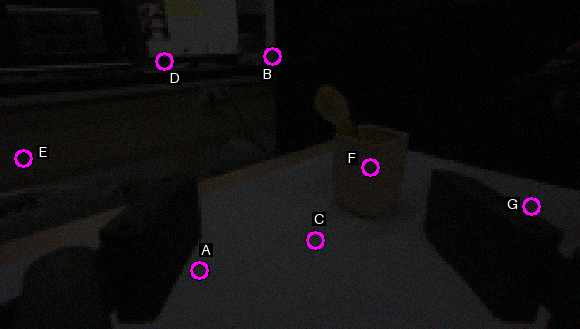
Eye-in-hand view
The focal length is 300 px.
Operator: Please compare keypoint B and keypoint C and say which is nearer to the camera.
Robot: keypoint C
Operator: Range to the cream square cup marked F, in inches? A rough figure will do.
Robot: 15
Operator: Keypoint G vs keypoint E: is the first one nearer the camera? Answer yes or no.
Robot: yes
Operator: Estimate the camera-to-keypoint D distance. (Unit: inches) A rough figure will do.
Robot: 71
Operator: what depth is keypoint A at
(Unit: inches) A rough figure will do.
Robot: 13
